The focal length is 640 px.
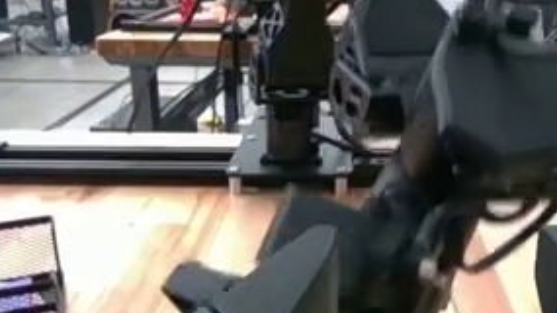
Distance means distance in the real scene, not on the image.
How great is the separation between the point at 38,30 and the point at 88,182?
17.328 feet

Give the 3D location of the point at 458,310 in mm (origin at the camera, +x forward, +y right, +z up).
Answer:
(430, 126, -108)

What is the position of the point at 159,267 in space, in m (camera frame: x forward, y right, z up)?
(0.518, -0.090, -0.086)

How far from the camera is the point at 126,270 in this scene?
0.52m

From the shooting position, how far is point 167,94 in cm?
188.6

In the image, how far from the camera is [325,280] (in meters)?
0.09

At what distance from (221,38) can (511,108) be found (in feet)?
4.64

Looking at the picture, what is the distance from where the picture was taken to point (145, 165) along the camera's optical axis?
2.288 feet

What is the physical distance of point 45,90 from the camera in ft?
13.86

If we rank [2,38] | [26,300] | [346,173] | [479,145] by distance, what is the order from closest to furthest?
[479,145], [26,300], [346,173], [2,38]

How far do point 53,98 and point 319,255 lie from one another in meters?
4.14

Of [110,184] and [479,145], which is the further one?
[110,184]

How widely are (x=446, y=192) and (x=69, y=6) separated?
5549mm

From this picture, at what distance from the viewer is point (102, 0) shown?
5445 millimetres

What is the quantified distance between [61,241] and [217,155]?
0.20 meters

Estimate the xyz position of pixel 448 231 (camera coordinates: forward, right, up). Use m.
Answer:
(0.245, 0.068, -0.030)

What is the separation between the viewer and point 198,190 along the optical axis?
0.67 meters

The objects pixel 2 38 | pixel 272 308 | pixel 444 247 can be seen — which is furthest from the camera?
pixel 2 38

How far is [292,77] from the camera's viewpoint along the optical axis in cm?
62.3

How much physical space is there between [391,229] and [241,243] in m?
0.30

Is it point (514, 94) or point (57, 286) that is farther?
point (57, 286)

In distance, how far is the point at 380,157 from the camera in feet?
2.17

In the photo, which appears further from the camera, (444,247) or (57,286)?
(57,286)
